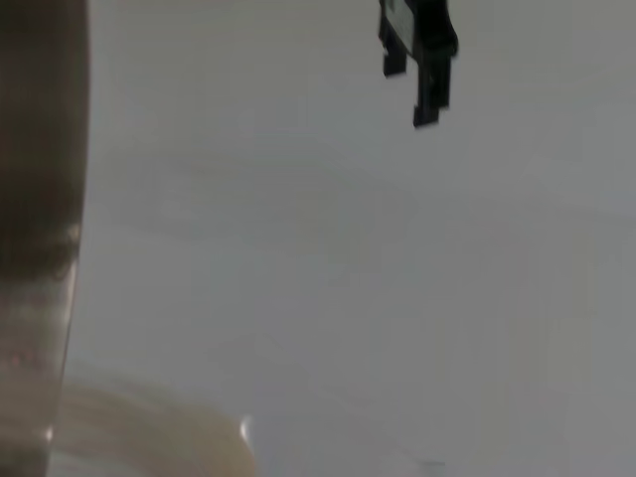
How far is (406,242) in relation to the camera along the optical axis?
0.442 meters

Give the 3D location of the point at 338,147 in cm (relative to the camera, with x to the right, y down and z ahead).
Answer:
(1.0, -7.0, 45.5)

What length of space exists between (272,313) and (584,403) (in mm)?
223

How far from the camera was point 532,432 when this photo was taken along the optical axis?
1.343ft

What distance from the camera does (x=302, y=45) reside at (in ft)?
1.525

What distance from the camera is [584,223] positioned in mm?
446

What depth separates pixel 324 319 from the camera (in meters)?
0.429

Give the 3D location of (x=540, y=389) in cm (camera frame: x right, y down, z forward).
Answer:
(14.8, 10.2, 41.7)

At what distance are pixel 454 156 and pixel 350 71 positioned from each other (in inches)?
4.06

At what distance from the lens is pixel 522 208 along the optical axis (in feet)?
1.469

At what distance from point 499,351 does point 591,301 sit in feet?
0.250

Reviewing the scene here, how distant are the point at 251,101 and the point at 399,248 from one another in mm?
159

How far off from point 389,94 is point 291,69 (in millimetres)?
77

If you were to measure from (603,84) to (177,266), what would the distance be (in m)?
0.349

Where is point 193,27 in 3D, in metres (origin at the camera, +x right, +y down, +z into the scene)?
(-0.101, -0.163, 0.465)

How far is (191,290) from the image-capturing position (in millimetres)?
435

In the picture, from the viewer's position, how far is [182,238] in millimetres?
442

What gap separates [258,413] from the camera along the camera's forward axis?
16.42 inches
